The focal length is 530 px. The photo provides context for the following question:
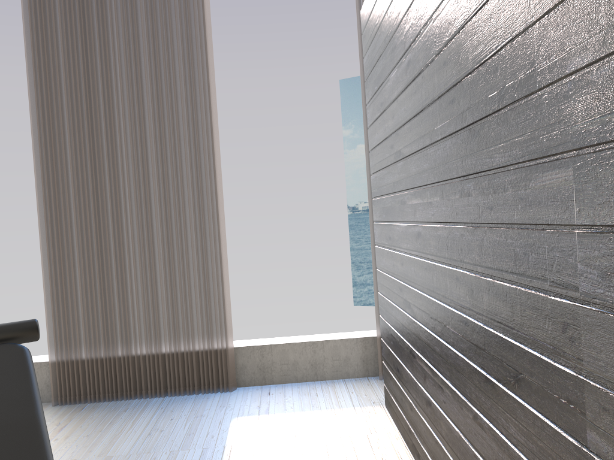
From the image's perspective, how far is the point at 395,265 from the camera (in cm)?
238

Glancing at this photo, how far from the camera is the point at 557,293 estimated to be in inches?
38.6

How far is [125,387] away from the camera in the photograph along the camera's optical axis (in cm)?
329

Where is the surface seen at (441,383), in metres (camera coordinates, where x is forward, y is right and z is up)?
(1.77, 0.45, -0.51)

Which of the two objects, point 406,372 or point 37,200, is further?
point 37,200

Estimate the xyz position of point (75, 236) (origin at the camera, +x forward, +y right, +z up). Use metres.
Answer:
(3.28, -1.43, -0.04)

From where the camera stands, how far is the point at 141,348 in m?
3.29

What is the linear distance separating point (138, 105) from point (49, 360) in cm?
166

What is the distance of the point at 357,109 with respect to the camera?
111 ft

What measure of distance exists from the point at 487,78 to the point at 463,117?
7.1 inches

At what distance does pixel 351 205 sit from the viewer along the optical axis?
34407 millimetres

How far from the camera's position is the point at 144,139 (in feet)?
10.7

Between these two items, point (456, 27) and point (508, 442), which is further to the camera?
point (456, 27)

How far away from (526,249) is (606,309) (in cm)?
26

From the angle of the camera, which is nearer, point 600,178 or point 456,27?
point 600,178

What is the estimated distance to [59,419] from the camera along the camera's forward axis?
3.03 m

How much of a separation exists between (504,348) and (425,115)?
84cm

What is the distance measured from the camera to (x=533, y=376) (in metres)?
1.09

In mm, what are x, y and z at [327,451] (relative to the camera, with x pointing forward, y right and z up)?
(2388, 93, -998)

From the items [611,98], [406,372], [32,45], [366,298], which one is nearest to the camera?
[611,98]

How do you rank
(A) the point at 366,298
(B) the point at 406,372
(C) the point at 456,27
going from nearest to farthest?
(C) the point at 456,27 < (B) the point at 406,372 < (A) the point at 366,298

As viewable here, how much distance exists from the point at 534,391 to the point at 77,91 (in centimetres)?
309

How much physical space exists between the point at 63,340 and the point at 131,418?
70 centimetres
